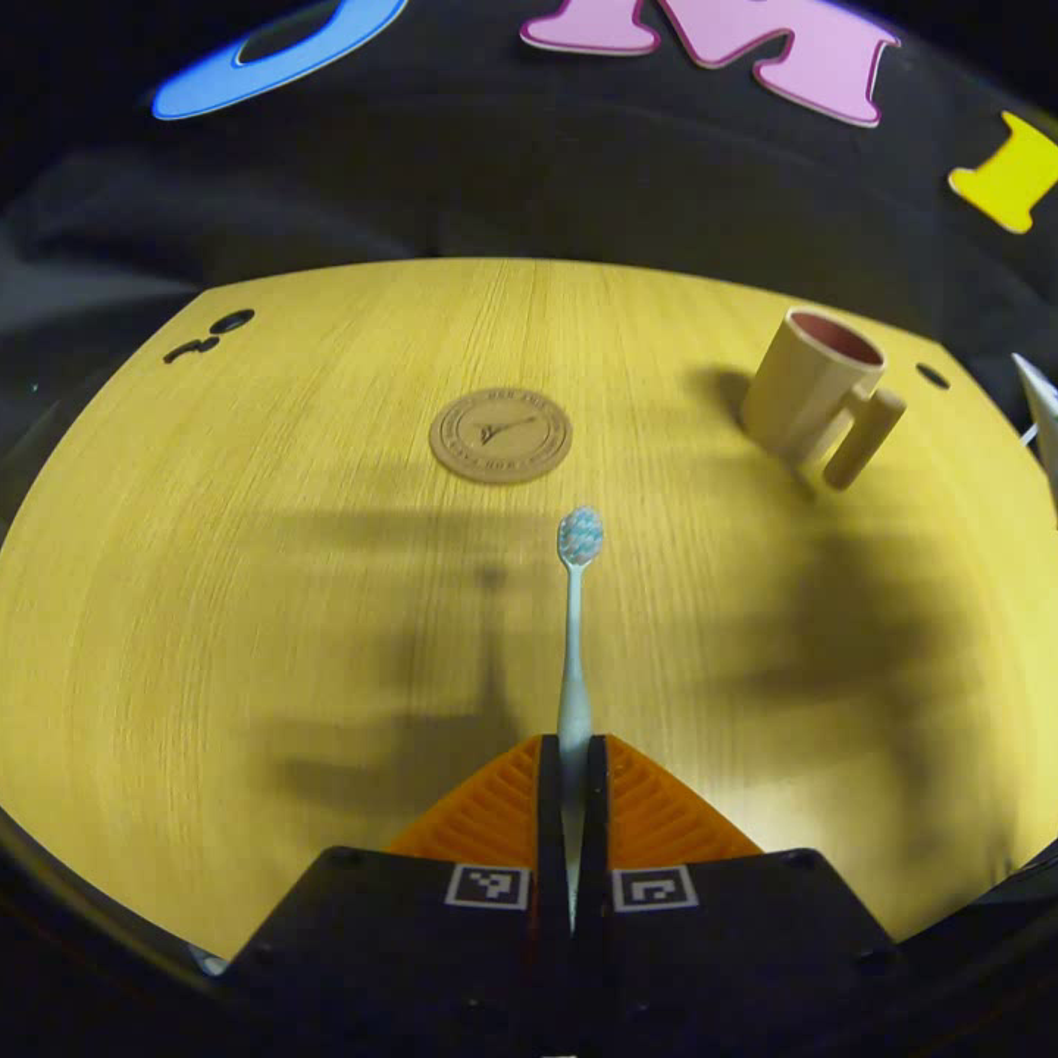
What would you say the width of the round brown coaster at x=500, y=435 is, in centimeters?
9.1 centimeters.
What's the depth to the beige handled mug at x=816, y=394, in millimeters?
254 millimeters.
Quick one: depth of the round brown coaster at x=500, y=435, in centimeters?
28.6 centimeters.
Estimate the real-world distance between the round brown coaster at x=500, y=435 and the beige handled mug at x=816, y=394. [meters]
0.202 meters.
